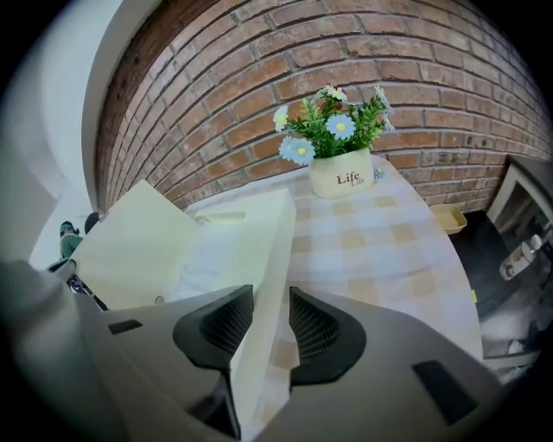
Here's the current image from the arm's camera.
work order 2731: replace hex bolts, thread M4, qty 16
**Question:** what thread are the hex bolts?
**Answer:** M4

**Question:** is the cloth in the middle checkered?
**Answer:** yes, it is

**Question:** Give me the range from the camera to the flower pot seen at x=345, y=179. Answer in m.
**Answer:** 0.201

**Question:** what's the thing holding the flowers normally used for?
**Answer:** it's normally used for holding plants or flowers.

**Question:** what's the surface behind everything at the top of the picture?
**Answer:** it's a brick wall.

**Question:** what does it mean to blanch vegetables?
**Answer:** boil them briefly, then cool them in ice water

